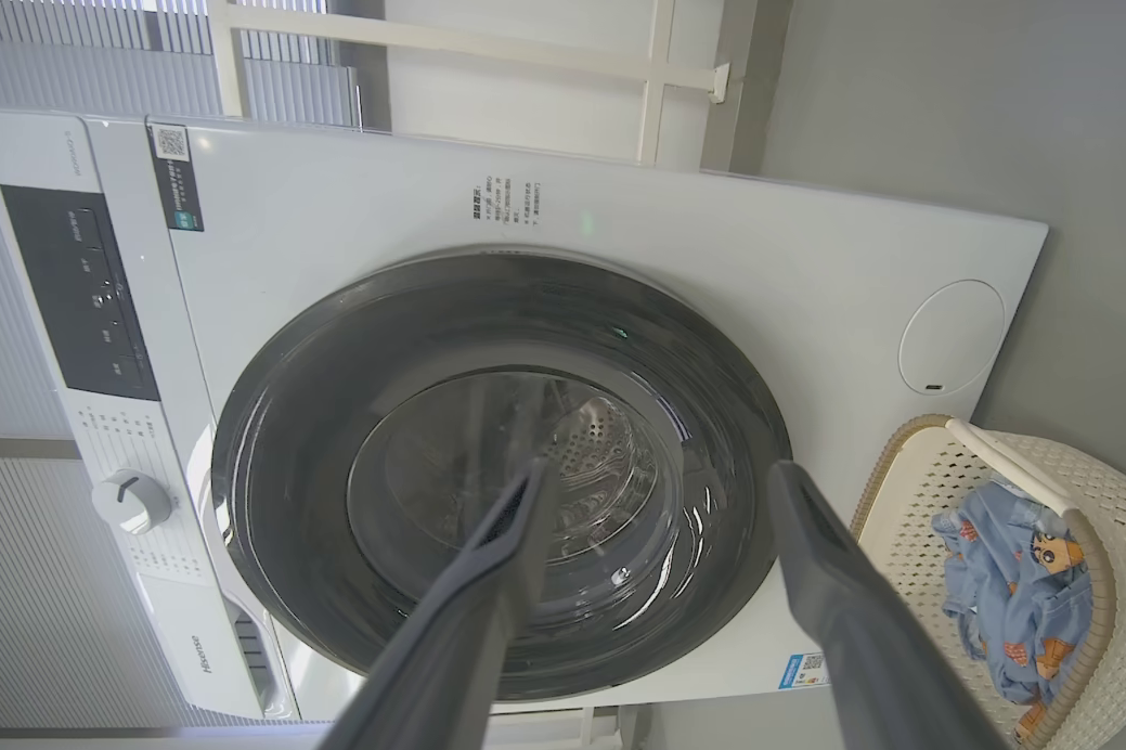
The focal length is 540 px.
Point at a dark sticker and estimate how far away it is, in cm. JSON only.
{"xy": [176, 178], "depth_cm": 34.0}
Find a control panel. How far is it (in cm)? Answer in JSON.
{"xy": [78, 293], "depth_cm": 36.9}
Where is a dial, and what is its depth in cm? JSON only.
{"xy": [126, 501], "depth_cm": 41.9}
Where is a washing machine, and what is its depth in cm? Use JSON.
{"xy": [712, 249], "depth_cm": 40.9}
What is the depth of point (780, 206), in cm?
40.3
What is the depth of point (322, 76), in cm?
101.4
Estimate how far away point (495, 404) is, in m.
0.474
